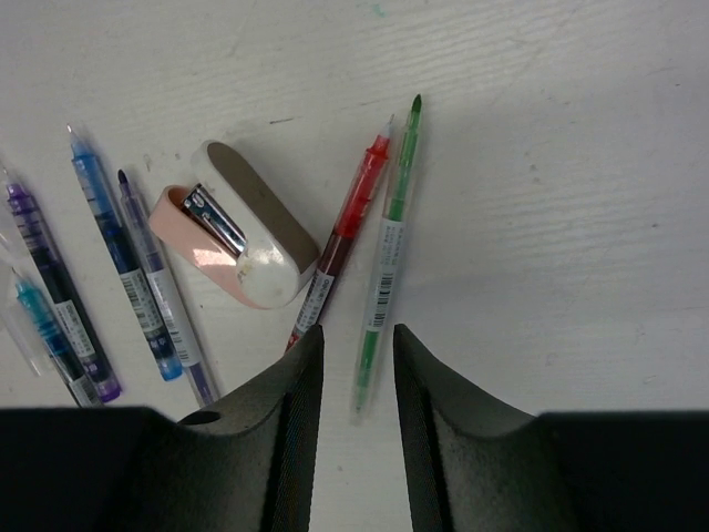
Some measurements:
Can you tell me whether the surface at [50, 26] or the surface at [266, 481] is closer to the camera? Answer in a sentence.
When the surface at [50, 26] and the surface at [266, 481] are compared by distance to the camera, the closer is the surface at [266, 481].
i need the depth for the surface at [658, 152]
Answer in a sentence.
The range from the camera to the surface at [658, 152] is 14.8 cm.
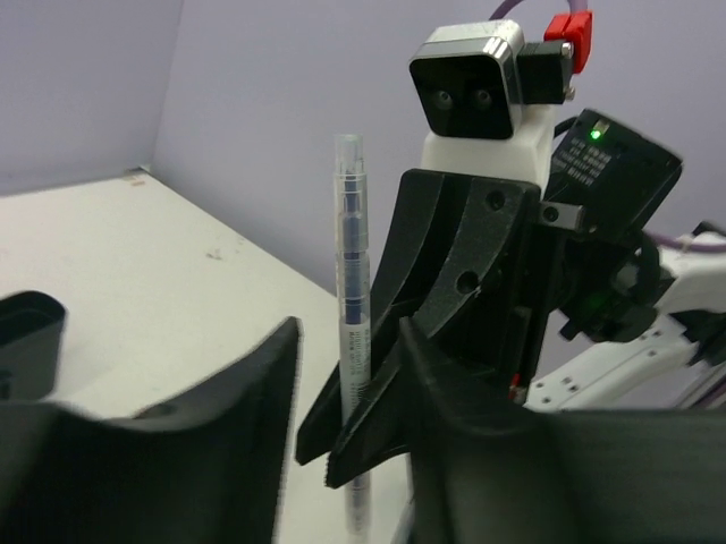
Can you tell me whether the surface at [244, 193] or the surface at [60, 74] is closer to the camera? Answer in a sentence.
When the surface at [244, 193] and the surface at [60, 74] are compared by distance to the camera, the closer is the surface at [60, 74].
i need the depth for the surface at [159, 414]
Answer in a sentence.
The range from the camera to the surface at [159, 414] is 7.2 cm.
